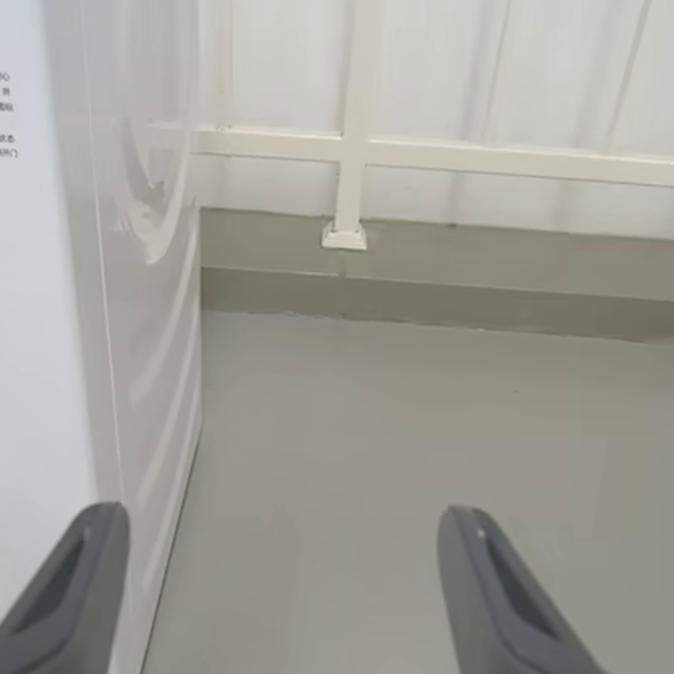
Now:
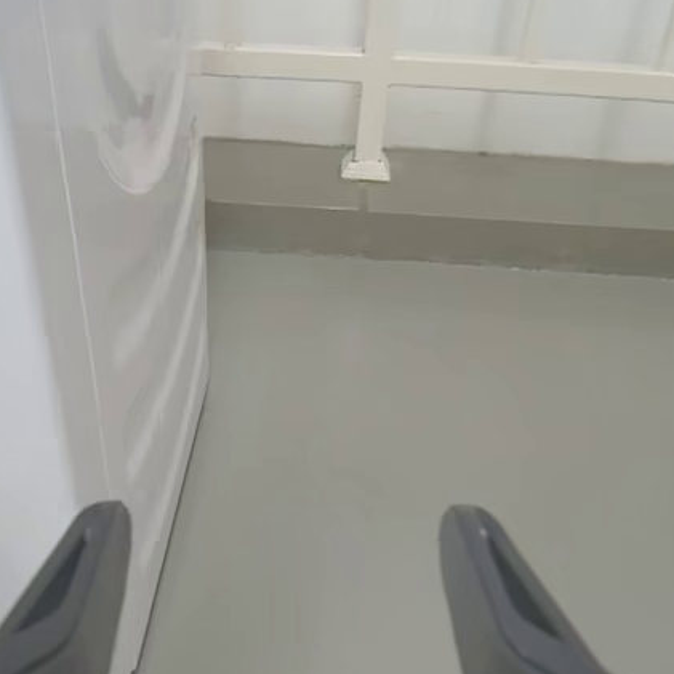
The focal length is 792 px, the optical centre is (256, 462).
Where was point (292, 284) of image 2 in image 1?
[277, 341]
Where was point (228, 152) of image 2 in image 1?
[219, 222]
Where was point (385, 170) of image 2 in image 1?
[361, 240]
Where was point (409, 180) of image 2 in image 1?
[383, 248]
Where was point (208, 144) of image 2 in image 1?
[203, 215]
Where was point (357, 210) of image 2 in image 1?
[337, 276]
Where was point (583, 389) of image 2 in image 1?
[541, 438]
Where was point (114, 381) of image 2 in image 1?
[130, 421]
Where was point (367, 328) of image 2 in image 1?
[346, 382]
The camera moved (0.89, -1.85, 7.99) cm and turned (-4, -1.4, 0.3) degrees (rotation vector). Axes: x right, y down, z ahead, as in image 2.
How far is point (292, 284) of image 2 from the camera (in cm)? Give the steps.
In image 1: (277, 341)
Lens distortion: small
Without the rotation = (277, 341) rotated by (4, 1.4, -0.3) degrees = (296, 283)
Parallax in x = 296 - 292 = 4 px, too small to triangulate
Depth: about 106.0 cm
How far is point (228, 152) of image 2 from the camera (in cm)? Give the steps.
In image 1: (219, 222)
Lens distortion: small
Without the rotation = (219, 222) rotated by (4, 1.4, -0.3) degrees = (236, 161)
Parallax in y = 161 - 152 = 9 px, too small to triangulate
Depth: about 124.5 cm
